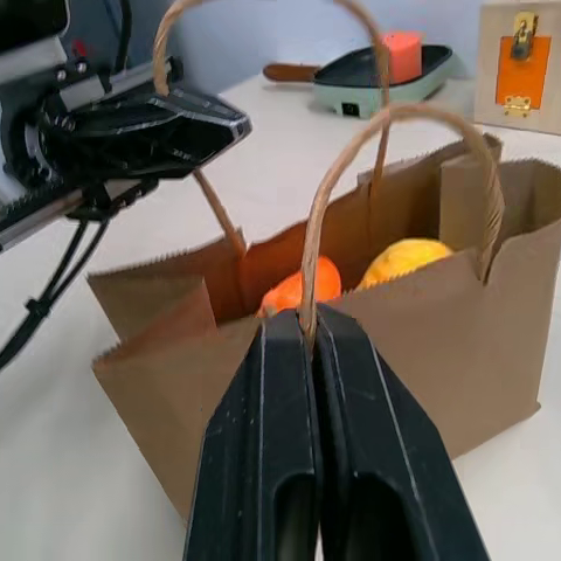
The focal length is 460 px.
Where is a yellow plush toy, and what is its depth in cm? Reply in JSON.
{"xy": [406, 256], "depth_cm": 23.2}
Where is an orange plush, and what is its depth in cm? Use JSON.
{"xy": [283, 297], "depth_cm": 23.6}
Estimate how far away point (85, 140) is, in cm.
17.2
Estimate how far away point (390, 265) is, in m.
0.233
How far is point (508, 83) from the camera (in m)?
0.518
